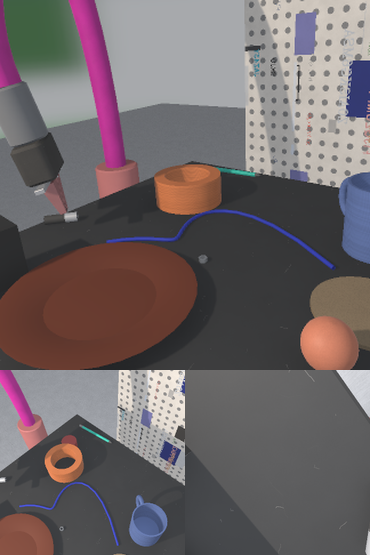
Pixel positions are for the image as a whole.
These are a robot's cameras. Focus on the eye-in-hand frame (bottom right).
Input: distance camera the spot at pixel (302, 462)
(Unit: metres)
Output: I'd say 0.140 m.
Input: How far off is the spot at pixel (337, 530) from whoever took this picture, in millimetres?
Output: The spot at pixel (337, 530) sits about 154 mm away.
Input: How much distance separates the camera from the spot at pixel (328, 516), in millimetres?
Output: 151 mm.
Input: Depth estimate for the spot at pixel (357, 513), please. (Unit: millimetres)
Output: Looks like 149 mm.
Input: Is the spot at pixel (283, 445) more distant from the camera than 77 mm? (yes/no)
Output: Yes.
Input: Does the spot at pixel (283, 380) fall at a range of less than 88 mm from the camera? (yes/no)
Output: No.
